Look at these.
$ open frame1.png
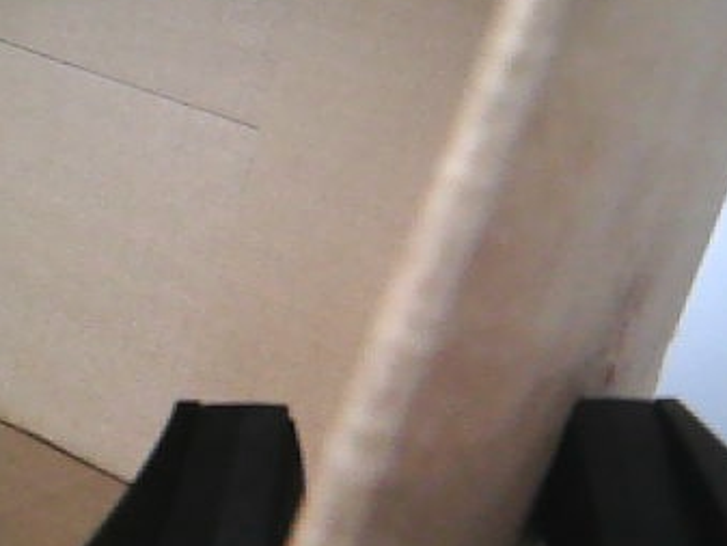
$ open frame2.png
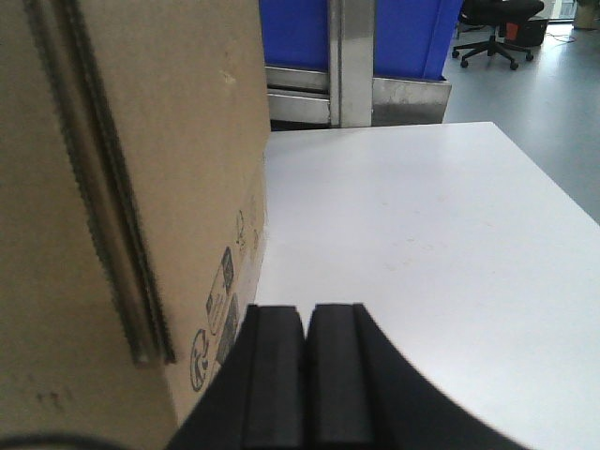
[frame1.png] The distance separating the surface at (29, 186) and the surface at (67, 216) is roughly 22 mm.
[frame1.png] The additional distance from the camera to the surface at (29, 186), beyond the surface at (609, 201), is 276 mm.
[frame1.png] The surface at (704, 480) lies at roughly 93 mm from the camera.
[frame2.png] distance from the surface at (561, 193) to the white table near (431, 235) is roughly 166 mm
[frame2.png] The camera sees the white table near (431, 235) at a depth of 462 mm.
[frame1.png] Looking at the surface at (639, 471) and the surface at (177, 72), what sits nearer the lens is the surface at (639, 471).
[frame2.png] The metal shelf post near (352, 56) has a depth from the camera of 669 mm.
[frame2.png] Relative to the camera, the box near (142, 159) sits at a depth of 135 mm.
